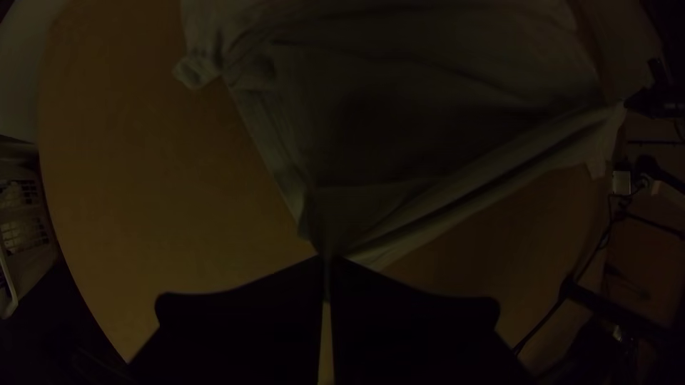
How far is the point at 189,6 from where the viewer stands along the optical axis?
14.1 cm

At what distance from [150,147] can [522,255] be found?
38.1cm

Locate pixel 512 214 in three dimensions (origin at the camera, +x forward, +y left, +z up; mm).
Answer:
(202, -192, -20)

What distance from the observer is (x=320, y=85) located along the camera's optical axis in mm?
150

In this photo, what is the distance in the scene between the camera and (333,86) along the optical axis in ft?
0.495

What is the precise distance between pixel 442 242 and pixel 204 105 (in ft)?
0.708

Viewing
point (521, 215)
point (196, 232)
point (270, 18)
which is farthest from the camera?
point (521, 215)

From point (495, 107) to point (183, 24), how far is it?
277mm

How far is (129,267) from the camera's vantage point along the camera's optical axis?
0.160 m

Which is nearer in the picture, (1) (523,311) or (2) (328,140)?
(2) (328,140)

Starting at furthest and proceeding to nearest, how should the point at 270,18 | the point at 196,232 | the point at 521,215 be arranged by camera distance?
the point at 521,215, the point at 196,232, the point at 270,18

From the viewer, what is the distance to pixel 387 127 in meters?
0.160

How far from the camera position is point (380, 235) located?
0.163 m

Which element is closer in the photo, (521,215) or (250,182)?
(250,182)

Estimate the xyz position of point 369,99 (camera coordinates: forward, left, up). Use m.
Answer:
(0.155, -0.028, 0.064)

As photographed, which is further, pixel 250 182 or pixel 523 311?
pixel 523 311

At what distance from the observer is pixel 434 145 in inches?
6.57

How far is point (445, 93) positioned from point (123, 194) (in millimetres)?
272

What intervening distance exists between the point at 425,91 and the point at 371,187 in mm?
82

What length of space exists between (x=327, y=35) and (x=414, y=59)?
0.218 ft

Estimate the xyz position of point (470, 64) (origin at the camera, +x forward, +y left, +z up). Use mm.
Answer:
(159, -120, 110)

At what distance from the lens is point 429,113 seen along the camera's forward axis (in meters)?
0.162

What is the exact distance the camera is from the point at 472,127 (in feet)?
0.551
